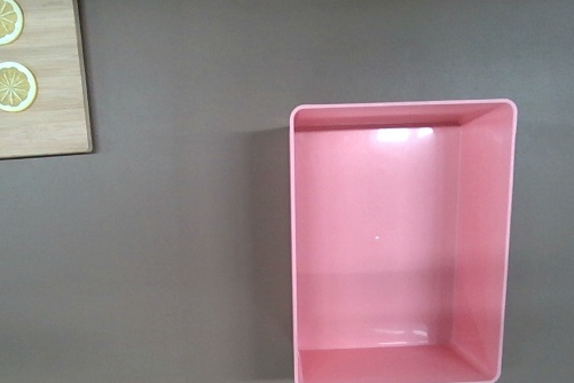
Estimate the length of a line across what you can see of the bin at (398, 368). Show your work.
Physical span ~ 25.3 cm
Edge pixels: (292, 248), (509, 243)
Apparent span = sqrt((509 - 292)**2 + (248 - 243)**2) = 217 px
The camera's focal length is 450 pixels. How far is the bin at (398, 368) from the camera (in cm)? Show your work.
Distance = focal length * physical span / apparent span = 450 * 25.3 / 217 = 52.5 cm
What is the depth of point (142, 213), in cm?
57.8
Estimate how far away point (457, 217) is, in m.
0.584
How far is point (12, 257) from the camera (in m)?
0.585
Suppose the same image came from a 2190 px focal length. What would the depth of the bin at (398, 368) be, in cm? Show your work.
Distance = focal length * physical span / apparent span = 2190 * 25.3 / 217 = 255.3 cm
